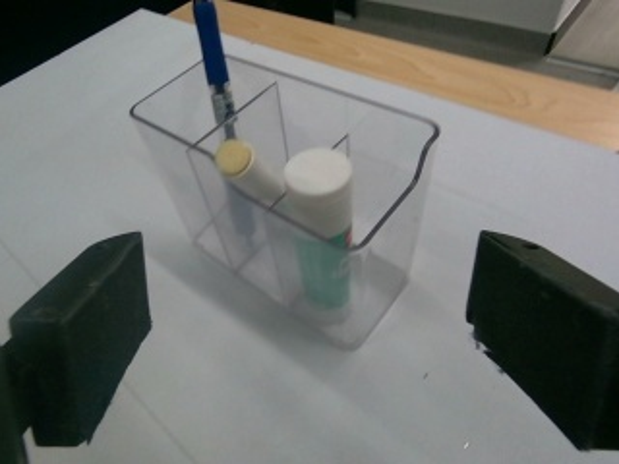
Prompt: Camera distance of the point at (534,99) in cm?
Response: Approximately 36.1 centimetres.

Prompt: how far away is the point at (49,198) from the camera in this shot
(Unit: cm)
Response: The point at (49,198) sits about 30.6 centimetres away.

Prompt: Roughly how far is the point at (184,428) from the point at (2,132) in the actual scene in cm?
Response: It comes to 34.6 centimetres.

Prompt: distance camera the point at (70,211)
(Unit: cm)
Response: Somewhere near 29.4 centimetres.

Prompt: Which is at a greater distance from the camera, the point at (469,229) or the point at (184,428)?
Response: My answer is the point at (469,229).

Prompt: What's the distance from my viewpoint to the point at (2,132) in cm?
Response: The camera is 36.9 centimetres from the point at (2,132).

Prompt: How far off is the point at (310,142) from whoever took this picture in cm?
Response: That's 21.5 centimetres.

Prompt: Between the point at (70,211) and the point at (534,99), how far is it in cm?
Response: I'd say 37.8 centimetres.

